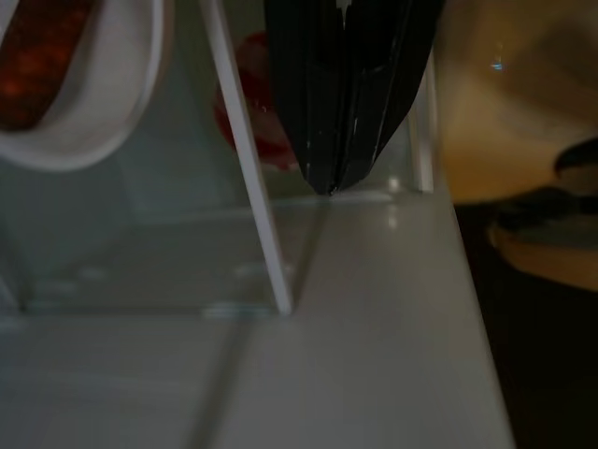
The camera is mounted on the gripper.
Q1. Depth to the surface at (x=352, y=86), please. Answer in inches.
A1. The surface at (x=352, y=86) sits about 2.9 inches away.

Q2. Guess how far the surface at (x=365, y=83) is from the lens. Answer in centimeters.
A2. 7.1 centimeters, roughly.

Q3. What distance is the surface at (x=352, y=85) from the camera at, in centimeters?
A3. It's roughly 7.3 centimeters from the lens.

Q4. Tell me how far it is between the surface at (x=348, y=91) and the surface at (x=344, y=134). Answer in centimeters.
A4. approx 1.0 centimeters

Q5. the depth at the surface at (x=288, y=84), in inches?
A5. About 2.9 inches from the camera.

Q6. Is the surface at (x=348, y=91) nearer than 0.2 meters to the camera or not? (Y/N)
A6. Y

